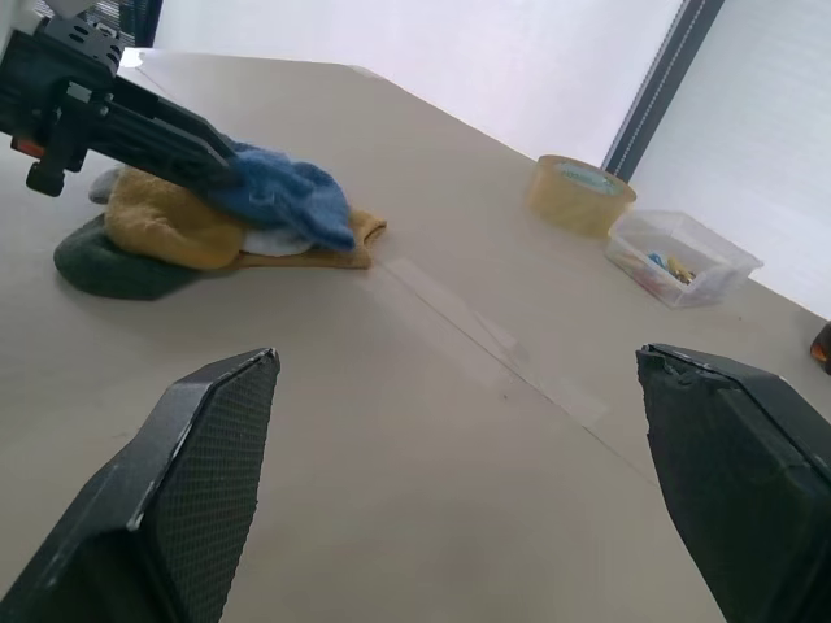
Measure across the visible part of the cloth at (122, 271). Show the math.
Physical size ≈ 5.7 cm
Endpoints: (66, 238), (163, 295)
Apparent size = √((163 − 66)² + (295 − 238)²) = 113 px
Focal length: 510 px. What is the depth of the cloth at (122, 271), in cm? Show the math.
Distance from the camera = focal length × physical size / apparent size = 510 × 5.7 / 113 = 25.7 cm
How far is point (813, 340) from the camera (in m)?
0.479
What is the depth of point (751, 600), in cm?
6.5
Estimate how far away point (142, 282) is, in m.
0.277
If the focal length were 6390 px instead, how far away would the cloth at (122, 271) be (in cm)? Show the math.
Distance from the camera = focal length × physical size / apparent size = 6390 × 5.7 / 113 = 322.3 cm
